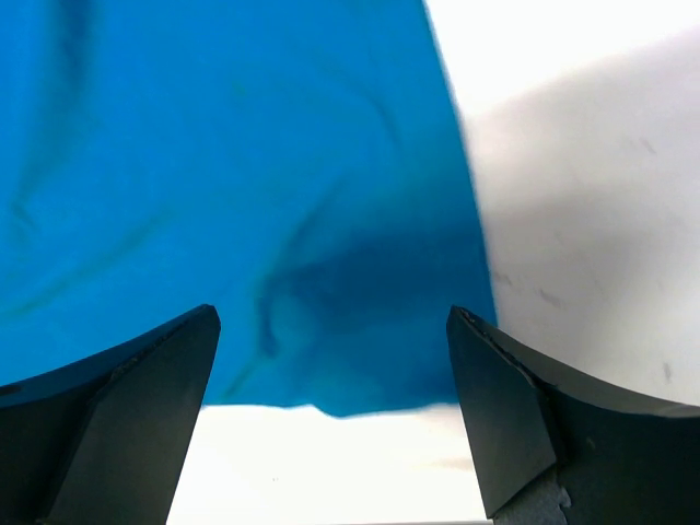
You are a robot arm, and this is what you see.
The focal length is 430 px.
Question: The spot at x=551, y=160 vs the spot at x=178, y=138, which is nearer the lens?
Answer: The spot at x=551, y=160

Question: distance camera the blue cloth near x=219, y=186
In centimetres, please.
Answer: 17.4cm

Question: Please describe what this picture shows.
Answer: The picture shows a slightly wrinkled piece of blue fabric lying on a white surface, with two dark gripper fingers visible at the lower left and lower right.

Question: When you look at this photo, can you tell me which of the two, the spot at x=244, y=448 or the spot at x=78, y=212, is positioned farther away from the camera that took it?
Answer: The spot at x=244, y=448

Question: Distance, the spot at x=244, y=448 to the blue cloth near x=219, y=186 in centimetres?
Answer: 16.1cm

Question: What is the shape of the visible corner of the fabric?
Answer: Roughly a right angle

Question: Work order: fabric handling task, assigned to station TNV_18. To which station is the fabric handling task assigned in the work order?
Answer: The task is assigned to station TNV_18.

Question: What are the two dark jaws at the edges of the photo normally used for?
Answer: Gripping and holding objects

